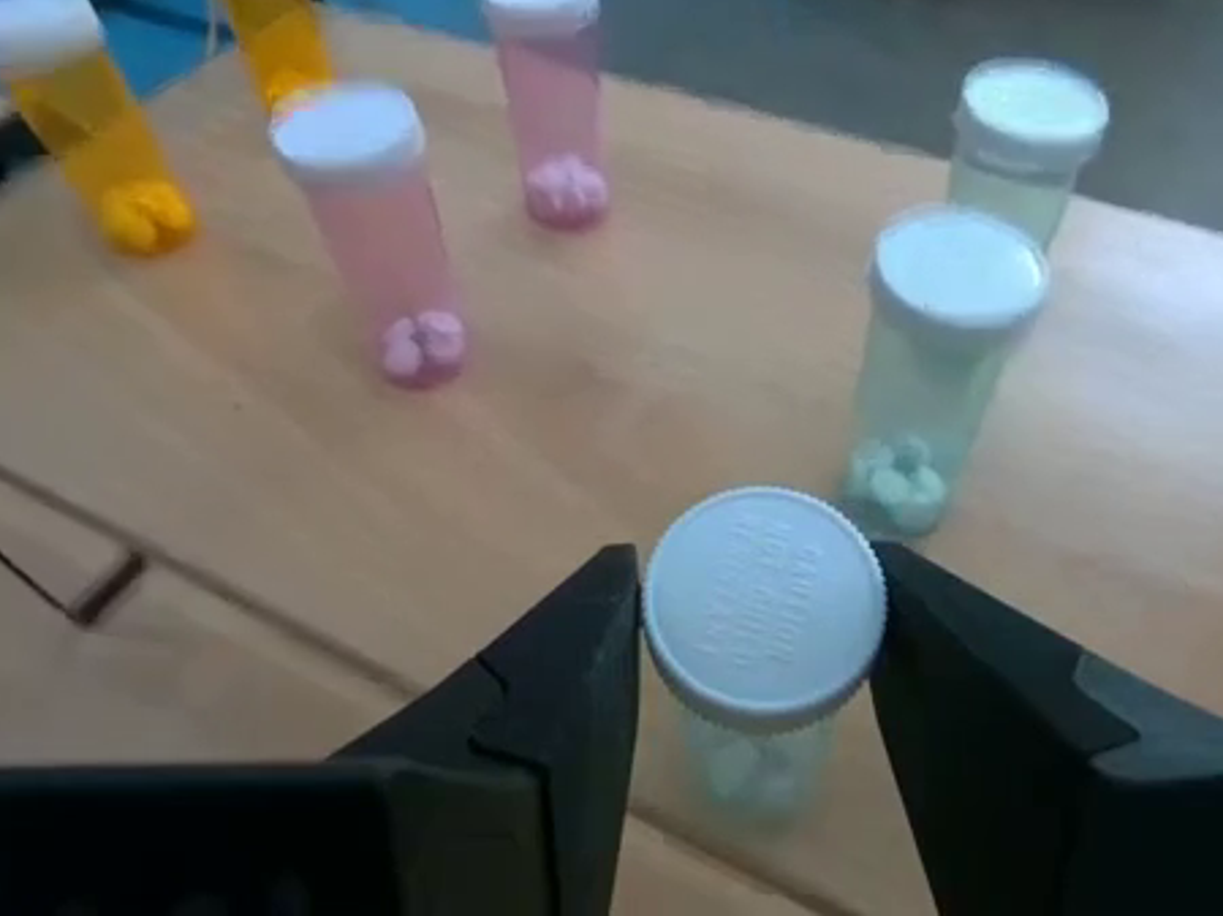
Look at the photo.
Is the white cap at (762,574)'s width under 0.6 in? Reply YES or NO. NO.
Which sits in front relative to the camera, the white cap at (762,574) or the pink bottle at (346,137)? The white cap.
